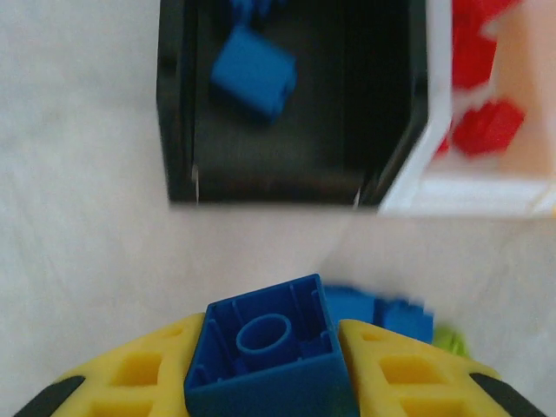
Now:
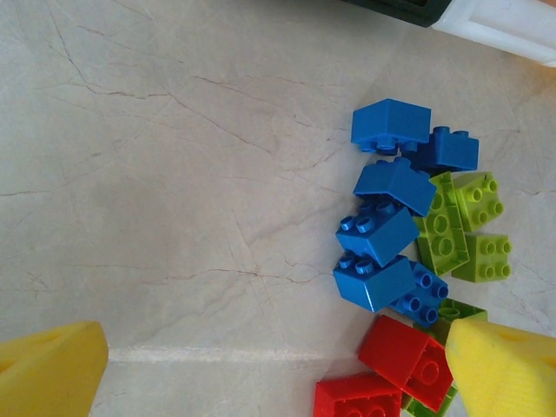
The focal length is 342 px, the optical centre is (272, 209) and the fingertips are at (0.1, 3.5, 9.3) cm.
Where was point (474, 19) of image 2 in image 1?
[421, 200]
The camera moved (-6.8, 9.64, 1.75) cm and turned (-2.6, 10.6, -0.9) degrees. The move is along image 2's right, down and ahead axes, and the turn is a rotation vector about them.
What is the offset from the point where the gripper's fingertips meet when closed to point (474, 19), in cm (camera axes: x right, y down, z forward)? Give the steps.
Same point in image 1: (421, 200)
Lens distortion: small
With the camera's turn undone = (421, 200) rotated by (2.6, -10.6, 0.9) degrees = (351, 187)
Disparity in y = 187 - 19 = 168 px
Pixels from centre = 187 - 209 = -22 px
Depth = (focal length * move down - pixels from centre * move ahead) / disparity = (342 * 9.64 - (-22) * 1.75) / 168 = (3296.88 - (-38.5)) / 168 = 3335.38 / 168 = 19.9 cm
Right of the camera ≈ 11.9 cm
Down from the camera ≈ -11.2 cm
From the fingertips = (right, down, depth) - fingertips = (11.9, -11.2, 19.9) - (0.1, 3.5, 9.3) = (11.8, -14.7, 10.6) cm
Between the fingers? no
